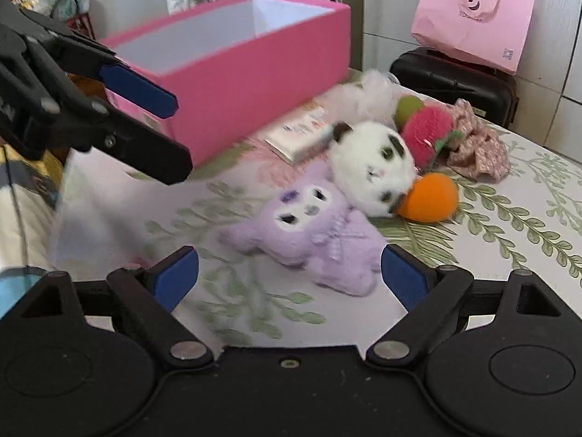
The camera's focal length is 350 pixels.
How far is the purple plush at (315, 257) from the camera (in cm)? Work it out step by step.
True span: about 8.7 cm
Opposite edges: (272, 200), (342, 291)
Apparent span = sqrt((342 - 272)^2 + (291 - 200)^2) = 115 px
Depth = focal length * true span / apparent span = 350 * 8.7 / 115 = 26.5 cm
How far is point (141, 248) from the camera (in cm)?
27.3
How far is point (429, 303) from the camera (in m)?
0.075
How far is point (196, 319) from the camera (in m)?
0.224
